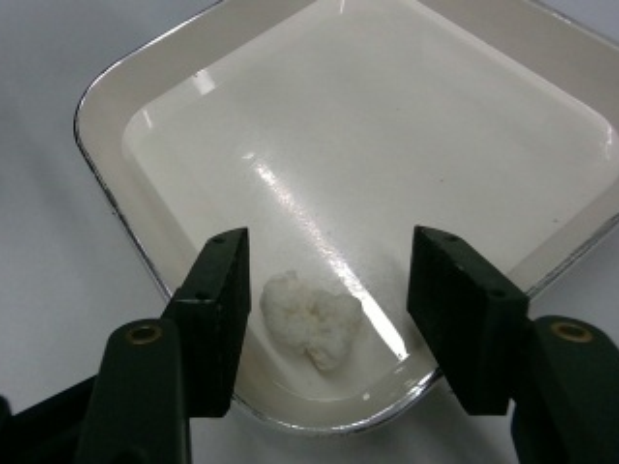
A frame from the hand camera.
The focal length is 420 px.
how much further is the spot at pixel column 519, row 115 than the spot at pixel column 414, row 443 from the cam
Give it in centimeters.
3.9 cm

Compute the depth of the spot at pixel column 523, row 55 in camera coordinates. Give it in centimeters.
14.9 cm

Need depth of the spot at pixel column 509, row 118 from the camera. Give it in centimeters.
14.0 cm

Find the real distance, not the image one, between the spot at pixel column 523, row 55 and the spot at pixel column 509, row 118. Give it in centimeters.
2.7 cm

